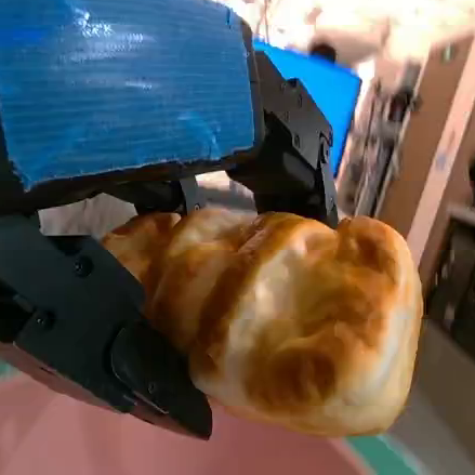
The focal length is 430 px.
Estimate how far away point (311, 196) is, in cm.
13.5
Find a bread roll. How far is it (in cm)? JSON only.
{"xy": [288, 318], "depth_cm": 9.0}
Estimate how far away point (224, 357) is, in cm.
8.9
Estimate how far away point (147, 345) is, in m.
0.087
